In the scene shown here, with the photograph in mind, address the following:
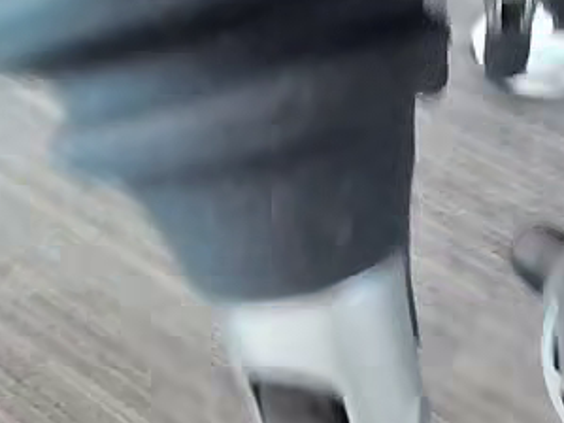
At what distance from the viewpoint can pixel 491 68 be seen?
63.6cm

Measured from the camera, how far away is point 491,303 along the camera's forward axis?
0.58 m

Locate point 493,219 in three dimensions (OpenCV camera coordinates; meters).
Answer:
(0.236, 0.009, 0.608)

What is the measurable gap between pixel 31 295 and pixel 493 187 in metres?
0.62

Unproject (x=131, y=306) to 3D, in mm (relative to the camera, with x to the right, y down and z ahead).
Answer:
(-185, 121, 761)

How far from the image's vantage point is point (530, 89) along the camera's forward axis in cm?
62.9

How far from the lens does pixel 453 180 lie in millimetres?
638

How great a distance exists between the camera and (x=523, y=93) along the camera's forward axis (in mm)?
634

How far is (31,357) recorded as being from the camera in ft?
2.61

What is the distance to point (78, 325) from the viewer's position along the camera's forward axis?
782 mm

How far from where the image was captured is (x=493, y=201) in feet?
2.01

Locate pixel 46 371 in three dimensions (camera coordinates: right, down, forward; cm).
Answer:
(-29.4, 20.4, 78.1)

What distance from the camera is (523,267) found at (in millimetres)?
571
